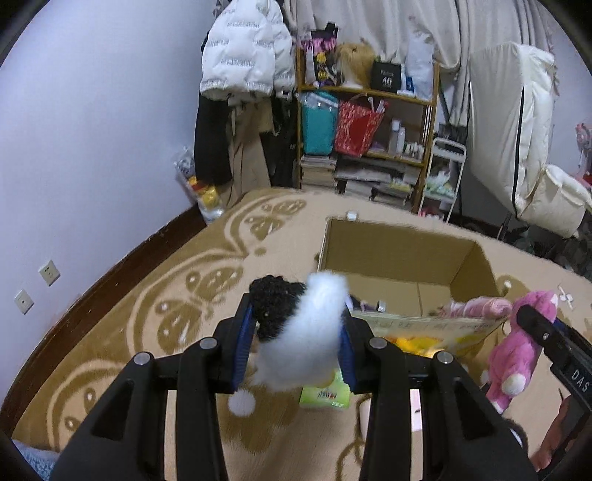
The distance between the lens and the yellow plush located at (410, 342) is 21 centimeters.
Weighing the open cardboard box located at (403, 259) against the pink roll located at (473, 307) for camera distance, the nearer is the pink roll.
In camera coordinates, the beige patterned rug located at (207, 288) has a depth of 36 centimeters.
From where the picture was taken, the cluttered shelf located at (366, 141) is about 98 centimeters away.
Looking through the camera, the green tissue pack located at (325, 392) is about 20 centimeters away.
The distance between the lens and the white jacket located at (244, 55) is 65 centimeters.
